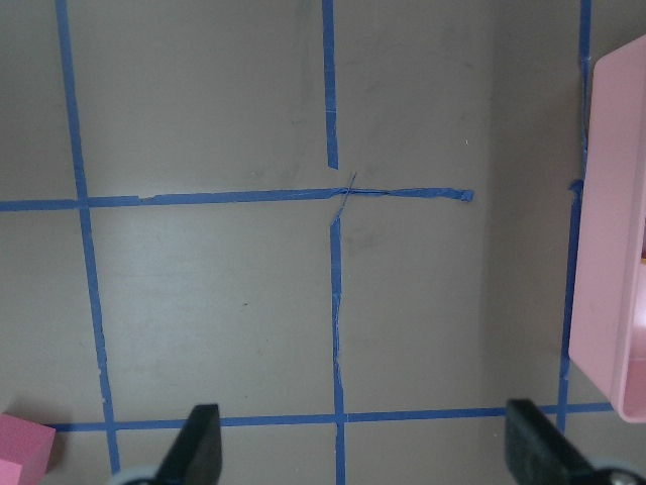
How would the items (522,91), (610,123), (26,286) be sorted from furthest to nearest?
(26,286) > (522,91) > (610,123)

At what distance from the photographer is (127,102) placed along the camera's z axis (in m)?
0.437

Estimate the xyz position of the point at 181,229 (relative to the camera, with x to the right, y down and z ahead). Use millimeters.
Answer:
(-140, -14, 459)

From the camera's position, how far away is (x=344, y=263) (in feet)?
1.530

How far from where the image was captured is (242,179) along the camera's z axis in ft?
1.479

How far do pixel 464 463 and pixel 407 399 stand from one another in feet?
0.327

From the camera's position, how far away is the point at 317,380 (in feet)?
1.602

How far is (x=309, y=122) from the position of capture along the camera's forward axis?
0.442m

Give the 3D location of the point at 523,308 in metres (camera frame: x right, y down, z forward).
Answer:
(0.202, 0.066, 0.476)

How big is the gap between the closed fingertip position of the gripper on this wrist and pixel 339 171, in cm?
31.7

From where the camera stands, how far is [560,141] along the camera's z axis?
0.447 metres

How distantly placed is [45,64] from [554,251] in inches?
20.37

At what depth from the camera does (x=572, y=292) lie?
47.4 centimetres

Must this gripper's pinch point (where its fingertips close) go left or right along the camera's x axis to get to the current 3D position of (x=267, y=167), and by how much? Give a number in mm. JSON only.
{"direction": "left", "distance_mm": 66}

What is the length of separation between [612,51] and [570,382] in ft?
1.083

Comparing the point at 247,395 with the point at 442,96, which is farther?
the point at 247,395

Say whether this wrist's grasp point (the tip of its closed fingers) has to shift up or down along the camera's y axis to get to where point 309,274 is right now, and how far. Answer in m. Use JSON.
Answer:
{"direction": "up", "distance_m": 0.028}

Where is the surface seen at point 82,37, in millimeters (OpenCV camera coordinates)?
(-221, -188, 427)

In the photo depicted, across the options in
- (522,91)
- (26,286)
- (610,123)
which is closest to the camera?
(610,123)

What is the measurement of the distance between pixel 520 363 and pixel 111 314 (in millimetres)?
423

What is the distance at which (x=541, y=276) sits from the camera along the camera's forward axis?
47.0 cm

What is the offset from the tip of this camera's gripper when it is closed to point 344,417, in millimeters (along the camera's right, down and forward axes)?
(9, 126, 336)

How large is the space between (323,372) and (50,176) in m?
0.330

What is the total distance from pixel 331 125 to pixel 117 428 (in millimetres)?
386

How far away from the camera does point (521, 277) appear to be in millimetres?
470

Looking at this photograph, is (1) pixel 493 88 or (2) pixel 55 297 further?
(2) pixel 55 297

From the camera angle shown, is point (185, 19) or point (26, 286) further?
point (26, 286)
